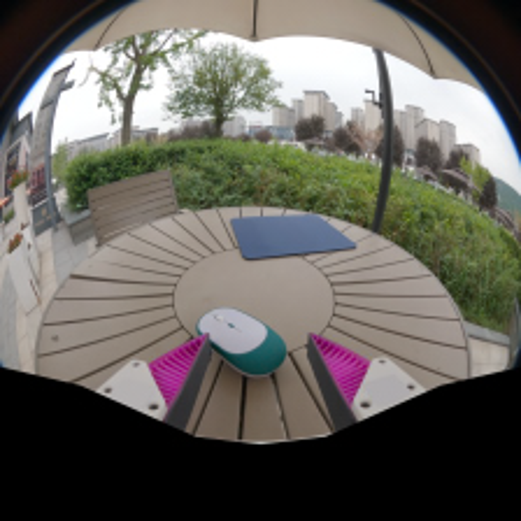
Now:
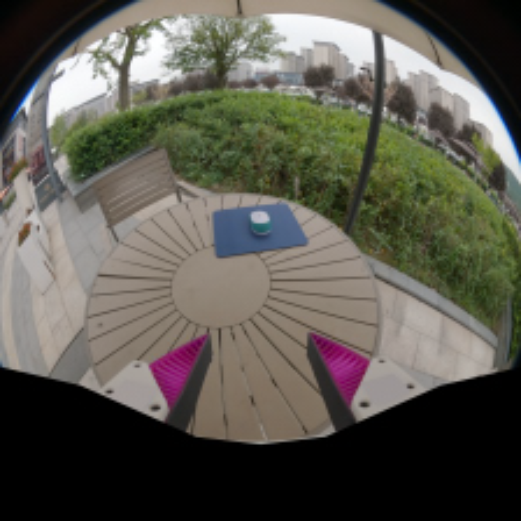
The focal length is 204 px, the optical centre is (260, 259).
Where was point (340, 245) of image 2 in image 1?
[388, 249]
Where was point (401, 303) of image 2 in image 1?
hidden
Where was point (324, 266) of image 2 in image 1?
[384, 267]
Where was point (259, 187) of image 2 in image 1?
hidden
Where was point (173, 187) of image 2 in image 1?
[175, 213]
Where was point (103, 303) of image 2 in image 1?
[68, 309]
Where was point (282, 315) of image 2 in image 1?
[362, 324]
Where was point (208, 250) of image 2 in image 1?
[230, 252]
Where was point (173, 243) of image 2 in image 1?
[179, 245]
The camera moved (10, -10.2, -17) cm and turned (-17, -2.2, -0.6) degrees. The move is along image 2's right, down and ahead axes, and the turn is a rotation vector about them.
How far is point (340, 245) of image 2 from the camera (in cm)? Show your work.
Match in image 1: (388, 249)
Lens distortion: too large to triangulate
Depth ≈ 56.3 cm
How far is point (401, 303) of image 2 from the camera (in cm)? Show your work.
Match in image 1: hidden, so can't triangulate
Depth ≈ 125.9 cm
